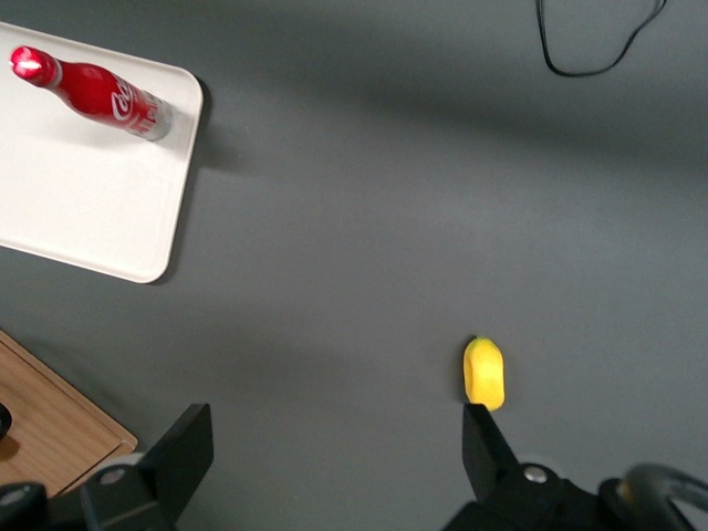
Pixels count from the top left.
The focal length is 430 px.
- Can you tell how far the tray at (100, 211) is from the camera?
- 53.4 cm.
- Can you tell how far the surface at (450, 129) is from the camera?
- 50.8 cm.
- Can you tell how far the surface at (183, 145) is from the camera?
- 52.2 cm.
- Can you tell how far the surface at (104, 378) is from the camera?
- 55.5 cm.
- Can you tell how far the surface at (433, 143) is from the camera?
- 51.0 cm.
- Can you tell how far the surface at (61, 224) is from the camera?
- 53.8 cm.
